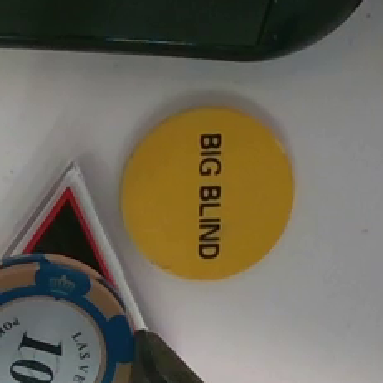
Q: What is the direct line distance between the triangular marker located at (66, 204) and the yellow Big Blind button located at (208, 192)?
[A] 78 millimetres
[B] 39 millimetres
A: [B] 39 millimetres
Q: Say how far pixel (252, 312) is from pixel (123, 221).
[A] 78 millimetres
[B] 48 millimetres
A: [B] 48 millimetres
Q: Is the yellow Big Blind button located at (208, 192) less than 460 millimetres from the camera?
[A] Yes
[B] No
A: [A] Yes
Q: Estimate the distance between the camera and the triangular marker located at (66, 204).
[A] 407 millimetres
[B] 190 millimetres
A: [B] 190 millimetres
